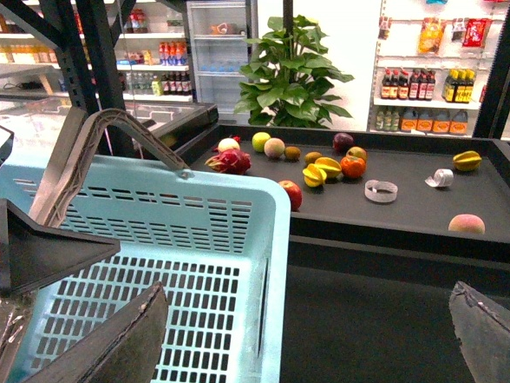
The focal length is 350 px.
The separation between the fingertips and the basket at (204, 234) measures 404 millimetres.
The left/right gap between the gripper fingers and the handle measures 184 millimetres to the left.
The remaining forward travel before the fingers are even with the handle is 172 millimetres.
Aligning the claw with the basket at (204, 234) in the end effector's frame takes 106 millimetres to the left and 202 millimetres down.
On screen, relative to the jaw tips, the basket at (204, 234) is higher.
